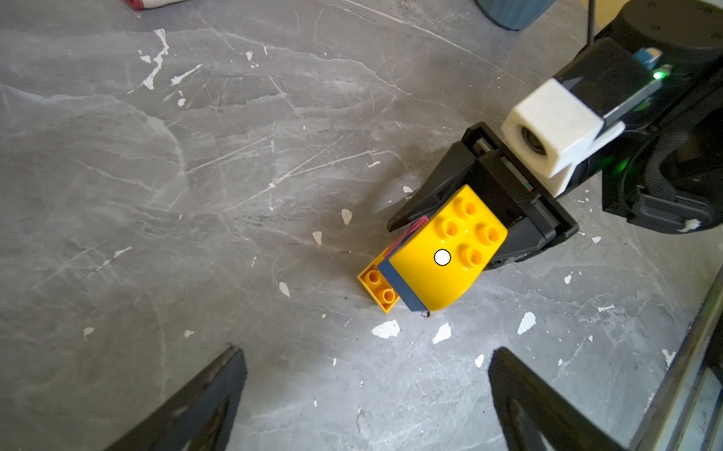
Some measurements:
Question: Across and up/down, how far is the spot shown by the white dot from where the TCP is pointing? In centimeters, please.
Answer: Right 3.8 cm and up 1.6 cm

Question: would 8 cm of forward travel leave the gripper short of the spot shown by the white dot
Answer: No

